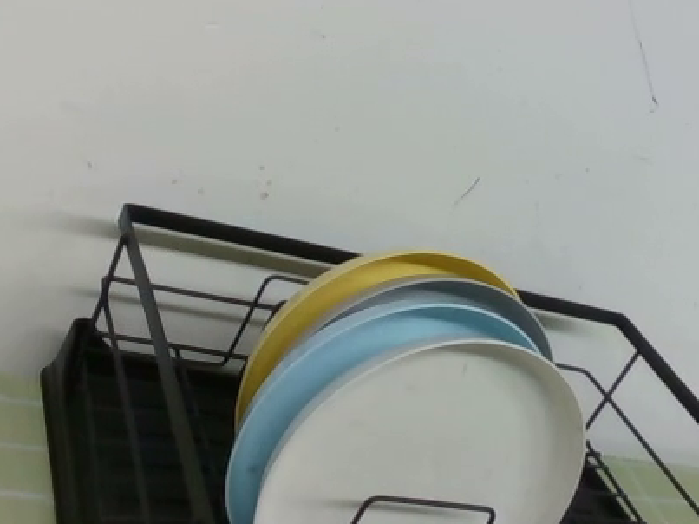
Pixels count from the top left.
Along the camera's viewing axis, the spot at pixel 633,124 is 77.2 cm out.
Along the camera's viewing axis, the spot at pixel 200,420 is 70.3 cm out.
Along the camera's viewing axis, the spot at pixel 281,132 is 70.7 cm out.
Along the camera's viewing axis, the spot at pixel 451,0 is 67.6 cm out.
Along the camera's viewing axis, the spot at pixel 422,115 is 72.6 cm out.
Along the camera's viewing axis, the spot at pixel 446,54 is 69.9 cm out.
